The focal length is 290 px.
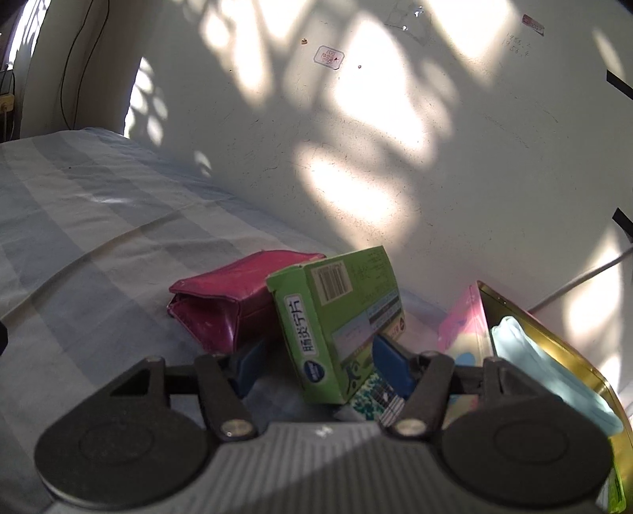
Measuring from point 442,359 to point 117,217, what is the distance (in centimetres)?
28.0

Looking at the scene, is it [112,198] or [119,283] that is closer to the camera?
[119,283]

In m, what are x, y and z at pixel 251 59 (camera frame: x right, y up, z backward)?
(-0.093, 0.271, -0.297)

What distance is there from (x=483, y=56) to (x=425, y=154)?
0.474ft

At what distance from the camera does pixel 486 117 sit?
0.838 feet

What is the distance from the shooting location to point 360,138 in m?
0.31

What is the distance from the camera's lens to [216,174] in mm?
380

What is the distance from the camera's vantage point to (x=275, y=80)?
30.4cm

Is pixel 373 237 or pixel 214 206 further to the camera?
pixel 373 237

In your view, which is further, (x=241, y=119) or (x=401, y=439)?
(x=241, y=119)

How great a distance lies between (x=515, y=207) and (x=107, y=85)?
2.287 feet

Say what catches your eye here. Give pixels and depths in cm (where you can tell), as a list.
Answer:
- magenta pouch [226,305]
- green box [340,320]: 15.8 cm

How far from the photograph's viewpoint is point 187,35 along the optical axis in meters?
0.29

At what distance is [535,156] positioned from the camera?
0.832 ft

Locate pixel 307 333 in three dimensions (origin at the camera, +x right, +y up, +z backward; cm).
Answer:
(-0.8, -3.1, -14.7)

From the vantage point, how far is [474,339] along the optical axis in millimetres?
203

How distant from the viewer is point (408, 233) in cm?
34.1

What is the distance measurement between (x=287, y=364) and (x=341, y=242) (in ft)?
0.71
